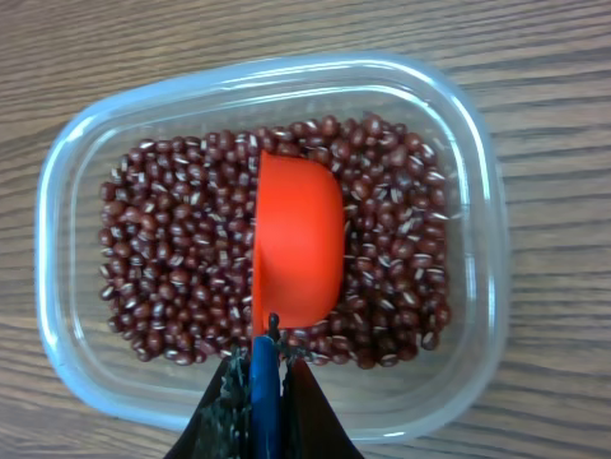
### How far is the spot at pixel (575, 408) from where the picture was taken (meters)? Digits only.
0.171

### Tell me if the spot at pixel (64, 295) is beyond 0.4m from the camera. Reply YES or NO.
NO

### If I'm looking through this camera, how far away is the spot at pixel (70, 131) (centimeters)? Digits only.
14.4

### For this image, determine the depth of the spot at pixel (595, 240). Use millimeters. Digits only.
172

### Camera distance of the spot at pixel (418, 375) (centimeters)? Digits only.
18.5

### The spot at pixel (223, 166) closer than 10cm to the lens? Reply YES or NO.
NO

